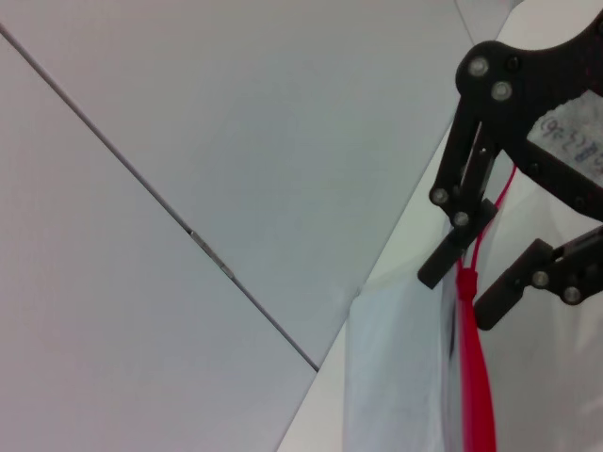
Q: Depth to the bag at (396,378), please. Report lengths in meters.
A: It's 0.417 m away.
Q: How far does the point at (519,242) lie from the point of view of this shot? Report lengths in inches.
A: I'd say 17.4 in.
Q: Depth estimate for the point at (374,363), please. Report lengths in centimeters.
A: Maybe 43.8 cm.
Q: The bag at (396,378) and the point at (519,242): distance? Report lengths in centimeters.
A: I'd say 14.1 cm.
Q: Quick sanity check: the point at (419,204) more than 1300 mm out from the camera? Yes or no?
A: No
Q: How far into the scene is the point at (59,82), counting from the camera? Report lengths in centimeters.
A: I'd estimate 31.4 cm.
